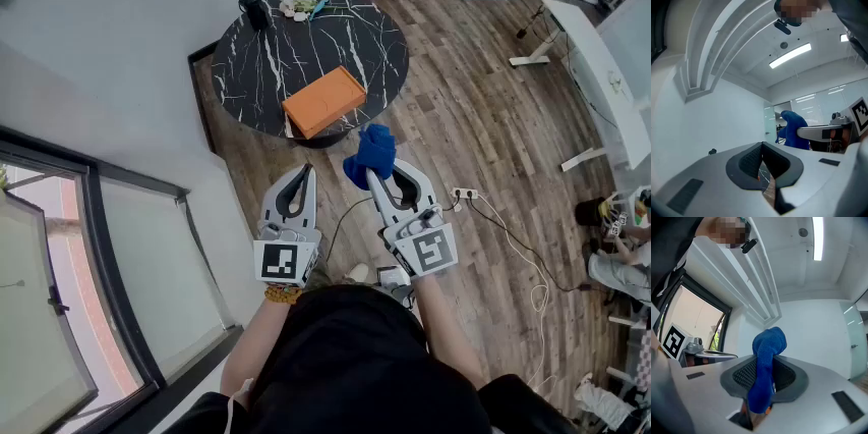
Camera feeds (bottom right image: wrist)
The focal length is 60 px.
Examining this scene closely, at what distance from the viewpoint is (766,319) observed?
191.9 cm

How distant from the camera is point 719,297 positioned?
0.87 metres

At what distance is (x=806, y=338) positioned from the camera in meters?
1.28

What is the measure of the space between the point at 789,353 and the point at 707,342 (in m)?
1.68

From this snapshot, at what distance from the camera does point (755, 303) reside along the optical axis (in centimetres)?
137.1

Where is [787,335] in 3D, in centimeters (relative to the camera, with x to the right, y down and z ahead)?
(68.8, 25.2, 149.6)

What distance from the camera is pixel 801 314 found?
4.983 ft

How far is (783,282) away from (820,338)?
218.4cm

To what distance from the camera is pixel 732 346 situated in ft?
2.72

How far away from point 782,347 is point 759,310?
1.56 meters

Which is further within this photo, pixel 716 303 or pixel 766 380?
pixel 716 303

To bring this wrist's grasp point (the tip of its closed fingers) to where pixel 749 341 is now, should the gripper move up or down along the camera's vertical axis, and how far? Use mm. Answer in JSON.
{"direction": "down", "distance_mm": 248}

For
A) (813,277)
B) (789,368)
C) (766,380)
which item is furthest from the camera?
(813,277)

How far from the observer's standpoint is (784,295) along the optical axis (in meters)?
1.99

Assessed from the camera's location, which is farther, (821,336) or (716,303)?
(821,336)

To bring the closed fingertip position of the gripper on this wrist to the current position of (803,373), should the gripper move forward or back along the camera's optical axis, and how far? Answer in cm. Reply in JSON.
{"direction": "back", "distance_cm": 6.2}

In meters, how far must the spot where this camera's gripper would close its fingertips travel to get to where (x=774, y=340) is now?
0.03

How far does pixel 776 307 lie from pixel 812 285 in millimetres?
1827

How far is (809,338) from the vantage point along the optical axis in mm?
1245

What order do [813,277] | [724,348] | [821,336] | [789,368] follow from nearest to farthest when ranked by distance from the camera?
[789,368]
[724,348]
[821,336]
[813,277]

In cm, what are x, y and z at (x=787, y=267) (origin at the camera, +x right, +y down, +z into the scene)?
(81.7, -180.5, 146.0)

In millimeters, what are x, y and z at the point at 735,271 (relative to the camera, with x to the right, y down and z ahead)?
(-354, -749, 727)

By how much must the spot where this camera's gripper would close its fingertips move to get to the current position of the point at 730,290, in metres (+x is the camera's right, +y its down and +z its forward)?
(-0.406, -0.511, 0.663)

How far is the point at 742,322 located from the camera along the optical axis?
0.95 m

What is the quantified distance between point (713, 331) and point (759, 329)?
1020 millimetres

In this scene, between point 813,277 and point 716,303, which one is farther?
point 813,277

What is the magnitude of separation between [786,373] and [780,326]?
1.68 metres
